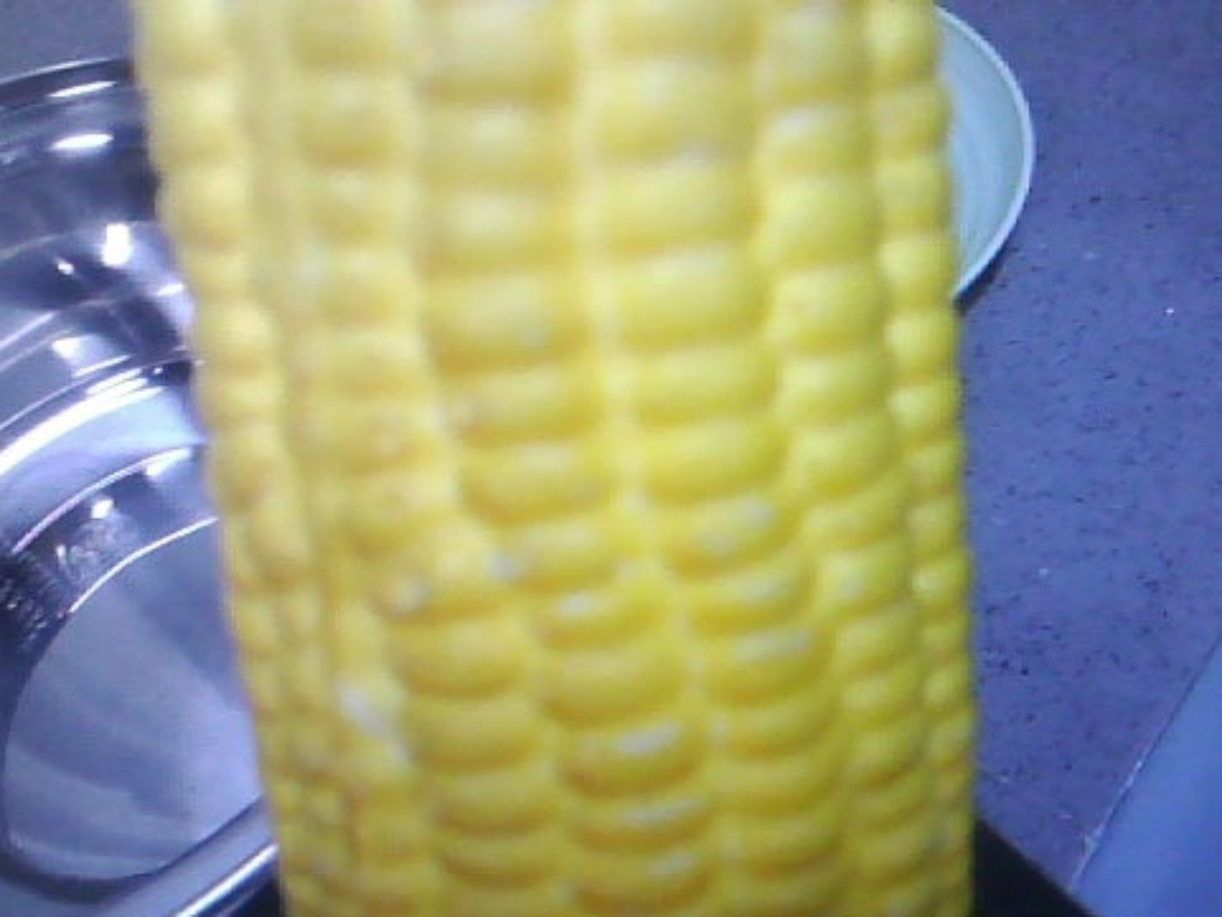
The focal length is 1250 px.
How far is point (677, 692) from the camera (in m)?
0.072
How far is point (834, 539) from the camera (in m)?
0.073
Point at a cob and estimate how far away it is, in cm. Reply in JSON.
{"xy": [577, 382], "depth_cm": 6.7}
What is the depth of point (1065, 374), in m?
0.374
